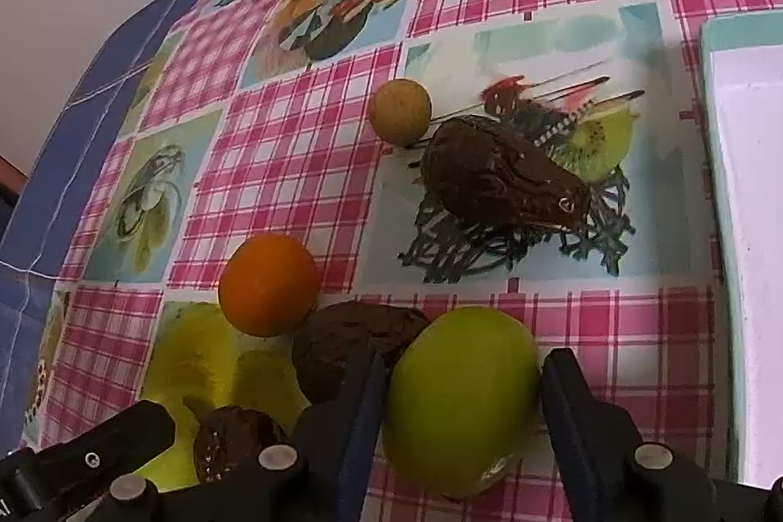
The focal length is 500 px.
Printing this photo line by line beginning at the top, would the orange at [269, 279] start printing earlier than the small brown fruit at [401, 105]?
No

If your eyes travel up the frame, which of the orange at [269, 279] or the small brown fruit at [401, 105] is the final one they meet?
The small brown fruit

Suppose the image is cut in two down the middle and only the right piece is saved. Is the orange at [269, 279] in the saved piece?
No

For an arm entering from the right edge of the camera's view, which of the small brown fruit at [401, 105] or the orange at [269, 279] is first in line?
The small brown fruit

